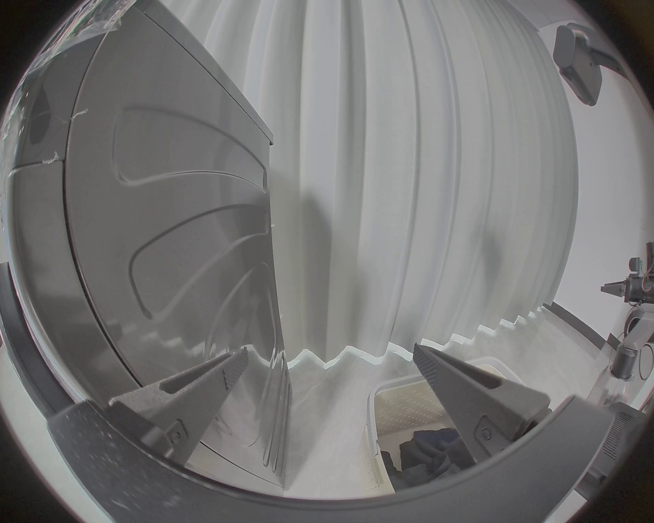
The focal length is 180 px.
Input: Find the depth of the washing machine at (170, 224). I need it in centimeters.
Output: The camera is 9.5 centimeters from the washing machine at (170, 224).
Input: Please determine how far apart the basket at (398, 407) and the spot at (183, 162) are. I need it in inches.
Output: I get 22.3 inches.
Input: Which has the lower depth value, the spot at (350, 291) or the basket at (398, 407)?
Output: The basket at (398, 407), by the look of it.
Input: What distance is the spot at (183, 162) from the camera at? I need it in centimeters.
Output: Somewhere near 9.9 centimeters.
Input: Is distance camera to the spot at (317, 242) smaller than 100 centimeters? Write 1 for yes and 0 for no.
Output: 1
